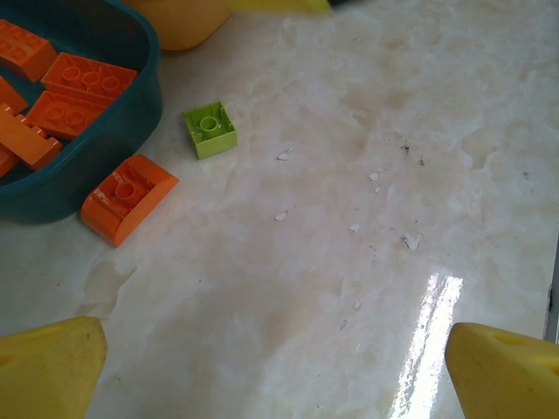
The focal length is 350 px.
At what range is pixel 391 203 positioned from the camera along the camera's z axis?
26.1 cm

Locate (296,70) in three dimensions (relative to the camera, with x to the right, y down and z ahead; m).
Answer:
(0.021, -0.128, 0.309)

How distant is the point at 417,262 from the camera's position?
0.797 feet

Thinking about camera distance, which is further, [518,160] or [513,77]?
[513,77]

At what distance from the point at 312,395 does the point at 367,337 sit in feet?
0.16

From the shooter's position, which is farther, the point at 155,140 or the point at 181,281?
the point at 155,140

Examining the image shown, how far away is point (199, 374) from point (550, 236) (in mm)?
272

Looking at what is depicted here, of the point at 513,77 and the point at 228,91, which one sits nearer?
the point at 228,91

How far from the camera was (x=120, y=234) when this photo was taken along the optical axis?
0.23 meters

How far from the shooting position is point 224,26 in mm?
326

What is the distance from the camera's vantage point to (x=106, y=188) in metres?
0.23

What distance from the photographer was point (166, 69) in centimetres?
30.0

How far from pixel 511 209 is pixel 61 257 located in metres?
0.33

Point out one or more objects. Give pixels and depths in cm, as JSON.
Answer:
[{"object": "green brick", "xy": [210, 129], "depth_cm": 26.5}]

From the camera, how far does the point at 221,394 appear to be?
20.3cm

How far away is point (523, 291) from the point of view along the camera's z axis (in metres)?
0.24

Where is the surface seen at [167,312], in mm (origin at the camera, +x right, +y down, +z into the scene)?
(-68, 64, 219)

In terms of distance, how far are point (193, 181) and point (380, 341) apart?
0.17 metres
